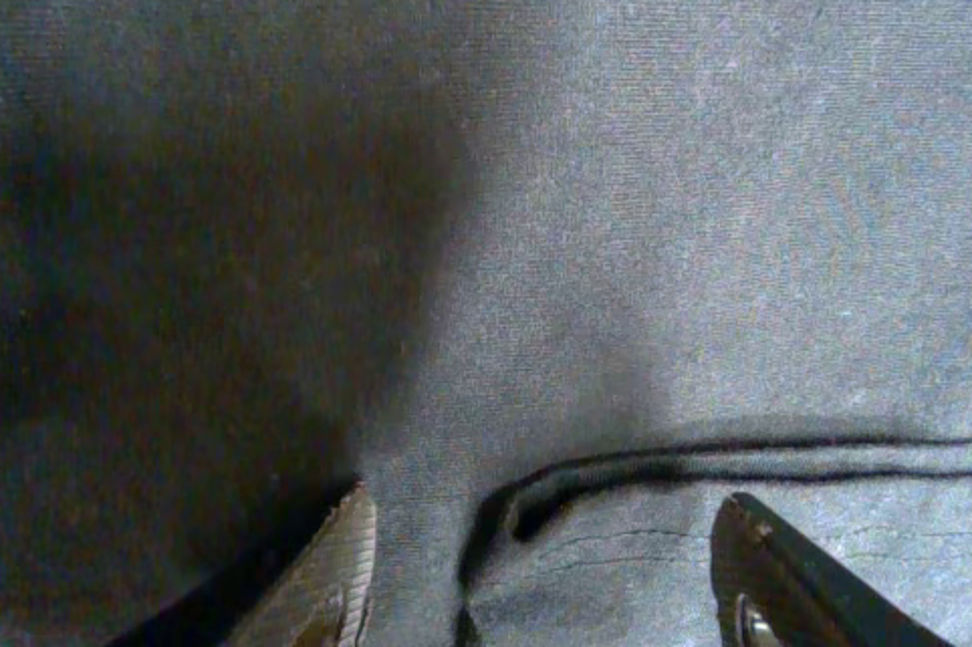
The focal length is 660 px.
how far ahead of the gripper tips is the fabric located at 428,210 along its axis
18 mm
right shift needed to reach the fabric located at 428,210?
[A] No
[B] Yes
A
